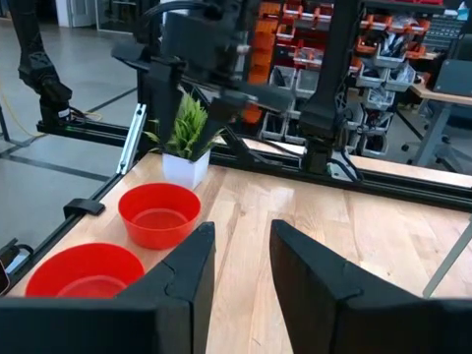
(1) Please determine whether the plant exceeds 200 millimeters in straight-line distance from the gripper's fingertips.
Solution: Yes.
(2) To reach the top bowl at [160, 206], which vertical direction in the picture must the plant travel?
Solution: down
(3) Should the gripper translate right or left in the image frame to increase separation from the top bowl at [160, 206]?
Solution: right
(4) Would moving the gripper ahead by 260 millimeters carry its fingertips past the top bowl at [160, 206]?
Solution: No.
